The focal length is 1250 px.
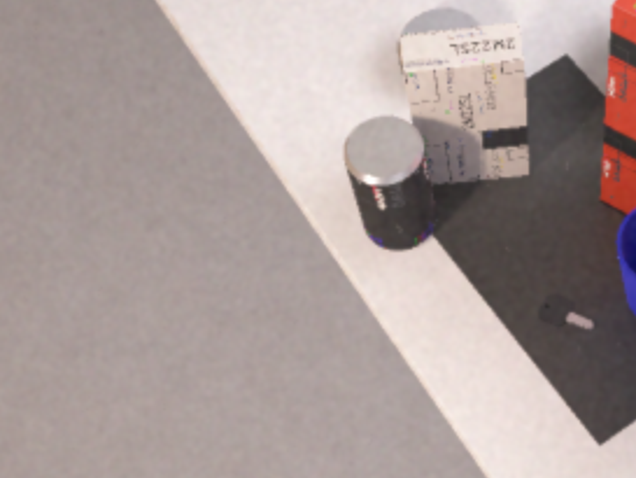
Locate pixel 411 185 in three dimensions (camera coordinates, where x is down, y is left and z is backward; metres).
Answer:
(-0.044, -0.076, -1.028)

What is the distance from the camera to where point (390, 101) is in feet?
3.93

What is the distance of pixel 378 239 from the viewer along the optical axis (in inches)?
43.43

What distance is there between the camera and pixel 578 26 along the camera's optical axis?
3.945 feet

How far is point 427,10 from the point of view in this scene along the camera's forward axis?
1200 mm

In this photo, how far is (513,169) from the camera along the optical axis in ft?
3.68

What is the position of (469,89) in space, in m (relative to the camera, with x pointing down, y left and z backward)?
(-0.120, -0.123, -1.017)

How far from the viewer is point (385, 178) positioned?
3.323 ft

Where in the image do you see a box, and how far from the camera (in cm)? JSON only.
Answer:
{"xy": [469, 101], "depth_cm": 103.1}

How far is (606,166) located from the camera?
104.8 centimetres

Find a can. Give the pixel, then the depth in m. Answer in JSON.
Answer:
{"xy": [390, 183], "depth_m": 1.014}

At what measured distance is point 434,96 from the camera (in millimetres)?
1025
